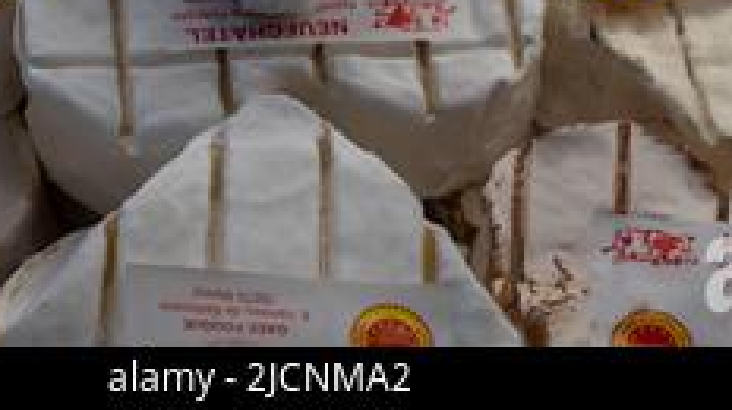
If I'm looking through this camera, how far away is the white paper label at pixel [348, 7], in millimeters? Return JSON. Answer: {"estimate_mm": 543}
Please tell me the depth of the white rind cheese at pixel [247, 231] as seen from the camera. Give it in millimeters. Return JSON. Answer: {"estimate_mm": 490}
Compute the norm of the vector from the white paper label at pixel [348, 7] to the spot at pixel [124, 159]. Give it in millimeters. Return JSON. Answer: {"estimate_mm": 54}
Can you tell how far the spot at pixel [594, 190] is from the camera, in millimeters? Return JSON. Answer: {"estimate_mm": 515}
What is the depth value of the spot at pixel [124, 159], in millimeters? Return JSON. Answer: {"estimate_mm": 536}
If you measured straight from the spot at pixel [194, 181] to the white rind cheese at pixel [247, 231] with a ruler, what would you get, in millimeters? Return JSON. Answer: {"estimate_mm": 16}
How far are the spot at pixel [594, 190] and the spot at pixel [645, 146] from each other, in millimeters? Return JSON. Answer: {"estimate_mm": 15}
depth of the spot at pixel [645, 146]
Give it in millimeters. Return JSON. Answer: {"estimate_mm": 522}
